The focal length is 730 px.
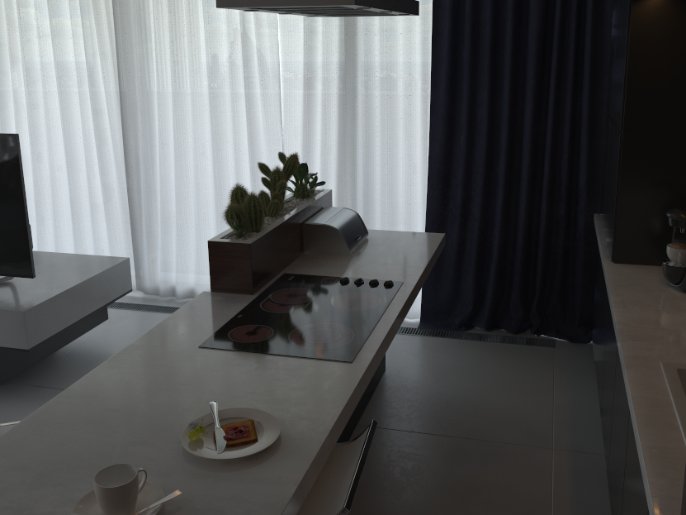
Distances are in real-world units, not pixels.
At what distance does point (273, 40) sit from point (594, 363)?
8.51ft

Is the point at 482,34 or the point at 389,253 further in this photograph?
the point at 482,34

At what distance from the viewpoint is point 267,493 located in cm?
160

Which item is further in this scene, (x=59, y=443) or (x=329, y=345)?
(x=329, y=345)

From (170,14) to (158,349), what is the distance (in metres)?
2.74

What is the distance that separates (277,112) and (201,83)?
21.3 inches

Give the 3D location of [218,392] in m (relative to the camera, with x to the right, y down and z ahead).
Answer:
(-0.34, 0.37, 2.05)

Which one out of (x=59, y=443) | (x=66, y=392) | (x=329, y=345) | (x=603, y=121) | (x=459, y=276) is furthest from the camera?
(x=459, y=276)

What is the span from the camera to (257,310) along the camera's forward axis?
2.64 meters

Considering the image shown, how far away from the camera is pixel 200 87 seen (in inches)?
179

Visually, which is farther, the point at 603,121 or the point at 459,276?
the point at 459,276

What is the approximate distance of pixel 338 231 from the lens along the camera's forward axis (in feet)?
10.6

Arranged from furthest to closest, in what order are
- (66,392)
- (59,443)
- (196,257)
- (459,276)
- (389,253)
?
(196,257), (459,276), (389,253), (66,392), (59,443)

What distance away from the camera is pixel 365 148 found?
4.32 meters

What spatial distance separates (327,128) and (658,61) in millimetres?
2053

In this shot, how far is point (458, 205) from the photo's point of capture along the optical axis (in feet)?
13.8

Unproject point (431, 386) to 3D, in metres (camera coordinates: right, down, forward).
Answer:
(0.45, 0.65, 3.71)

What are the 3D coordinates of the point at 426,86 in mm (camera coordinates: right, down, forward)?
(474, -971, 4078)

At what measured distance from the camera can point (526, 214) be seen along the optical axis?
4075 millimetres

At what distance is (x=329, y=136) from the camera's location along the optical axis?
173 inches

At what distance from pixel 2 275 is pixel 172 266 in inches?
55.7

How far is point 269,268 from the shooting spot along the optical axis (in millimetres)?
2944

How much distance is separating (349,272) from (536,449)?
1098 mm
